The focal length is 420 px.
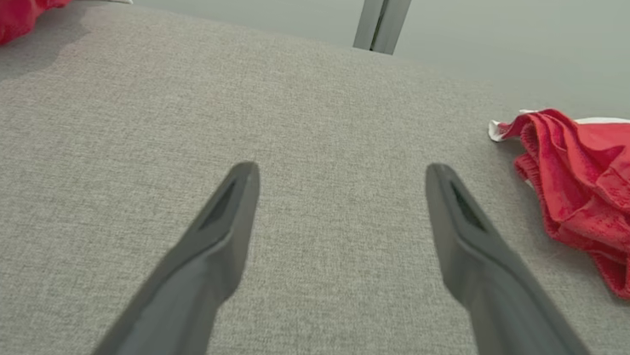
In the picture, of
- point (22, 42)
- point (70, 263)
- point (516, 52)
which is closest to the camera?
point (70, 263)

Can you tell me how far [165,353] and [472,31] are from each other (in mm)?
780

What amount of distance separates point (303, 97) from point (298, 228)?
0.129 m

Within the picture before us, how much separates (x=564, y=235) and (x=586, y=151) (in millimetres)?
50

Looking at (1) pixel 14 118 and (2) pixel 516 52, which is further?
(2) pixel 516 52

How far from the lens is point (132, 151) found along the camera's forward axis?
23.3 cm

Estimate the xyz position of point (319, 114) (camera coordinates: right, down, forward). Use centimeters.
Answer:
(0.4, -4.6, 29.6)

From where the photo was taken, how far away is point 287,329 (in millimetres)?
178

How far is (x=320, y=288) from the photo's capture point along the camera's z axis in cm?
19.5

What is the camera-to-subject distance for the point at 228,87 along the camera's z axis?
0.302 metres

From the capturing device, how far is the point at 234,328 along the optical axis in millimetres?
175

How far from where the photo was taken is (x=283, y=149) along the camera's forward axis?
10.20 inches

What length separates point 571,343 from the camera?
6.1 centimetres

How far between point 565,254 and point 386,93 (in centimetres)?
18.1

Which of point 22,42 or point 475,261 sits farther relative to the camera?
point 22,42

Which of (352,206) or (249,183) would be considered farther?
(352,206)

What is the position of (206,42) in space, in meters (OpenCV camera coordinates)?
(-0.094, -0.119, 0.357)

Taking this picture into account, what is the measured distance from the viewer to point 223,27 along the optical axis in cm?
40.5

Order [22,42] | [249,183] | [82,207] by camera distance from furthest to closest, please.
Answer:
[22,42], [82,207], [249,183]

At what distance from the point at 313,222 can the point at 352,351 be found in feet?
0.223

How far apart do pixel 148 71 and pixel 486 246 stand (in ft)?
0.926

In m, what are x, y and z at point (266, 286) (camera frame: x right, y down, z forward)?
(-0.022, 0.049, 0.190)

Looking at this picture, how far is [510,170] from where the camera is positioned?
0.290 meters
